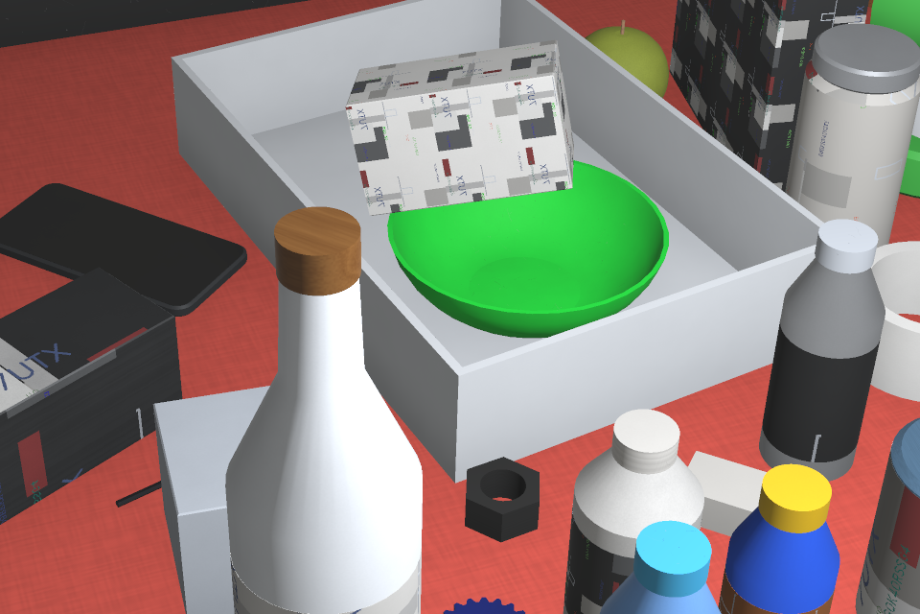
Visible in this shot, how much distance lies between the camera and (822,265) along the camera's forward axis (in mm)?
885

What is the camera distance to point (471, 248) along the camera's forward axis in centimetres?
110.1

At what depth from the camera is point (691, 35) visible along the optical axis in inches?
49.21

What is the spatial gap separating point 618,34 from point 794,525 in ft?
1.808

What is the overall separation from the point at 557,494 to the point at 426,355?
10.4 centimetres

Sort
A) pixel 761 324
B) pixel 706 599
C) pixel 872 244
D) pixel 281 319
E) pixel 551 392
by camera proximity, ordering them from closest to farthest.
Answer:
pixel 281 319
pixel 706 599
pixel 872 244
pixel 551 392
pixel 761 324

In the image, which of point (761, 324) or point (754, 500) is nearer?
point (754, 500)

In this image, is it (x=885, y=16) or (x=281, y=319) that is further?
(x=885, y=16)

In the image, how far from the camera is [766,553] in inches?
29.88

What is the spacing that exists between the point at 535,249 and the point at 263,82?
0.237 m

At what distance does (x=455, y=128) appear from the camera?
1.018m

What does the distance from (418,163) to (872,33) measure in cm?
28.8

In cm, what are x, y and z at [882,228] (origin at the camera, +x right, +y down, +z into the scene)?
(26.4, -4.9, 108.6)

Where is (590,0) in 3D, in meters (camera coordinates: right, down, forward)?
(0.105, -0.247, 1.402)

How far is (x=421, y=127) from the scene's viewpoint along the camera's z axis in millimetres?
1019

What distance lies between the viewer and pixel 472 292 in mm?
1070

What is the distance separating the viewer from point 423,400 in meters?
0.948

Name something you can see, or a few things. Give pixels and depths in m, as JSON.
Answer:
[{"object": "bowl", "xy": [535, 255], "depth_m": 1.103}]
